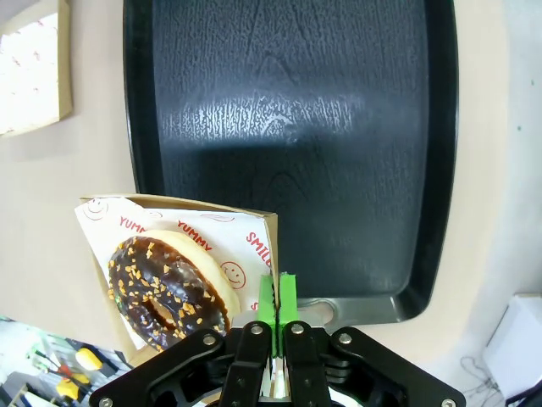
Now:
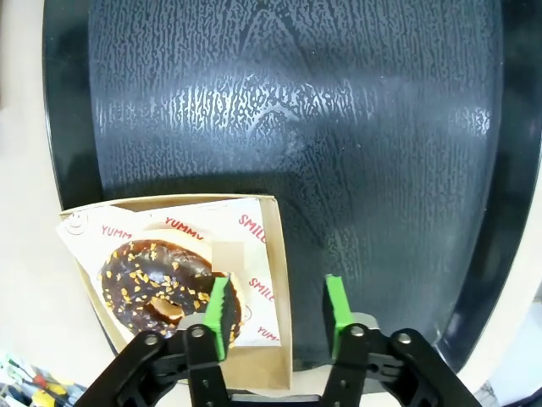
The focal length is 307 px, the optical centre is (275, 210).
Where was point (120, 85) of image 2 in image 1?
[178, 102]
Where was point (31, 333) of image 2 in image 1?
[78, 302]
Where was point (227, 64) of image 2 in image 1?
[248, 91]
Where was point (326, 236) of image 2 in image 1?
[313, 197]
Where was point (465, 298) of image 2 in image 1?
[421, 245]
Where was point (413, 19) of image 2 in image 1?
[362, 54]
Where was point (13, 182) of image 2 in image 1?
[84, 171]
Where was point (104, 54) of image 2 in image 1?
[166, 82]
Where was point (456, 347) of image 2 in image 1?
[421, 286]
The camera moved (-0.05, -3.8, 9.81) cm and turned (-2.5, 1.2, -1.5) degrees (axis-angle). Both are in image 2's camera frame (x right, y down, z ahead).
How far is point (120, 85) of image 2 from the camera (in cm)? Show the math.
In image 1: (178, 102)
Lens distortion: too large to triangulate
Estimated depth: about 15.2 cm
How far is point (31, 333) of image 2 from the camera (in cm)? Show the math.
In image 1: (78, 302)
Lens distortion: too large to triangulate
Estimated depth: about 25.9 cm
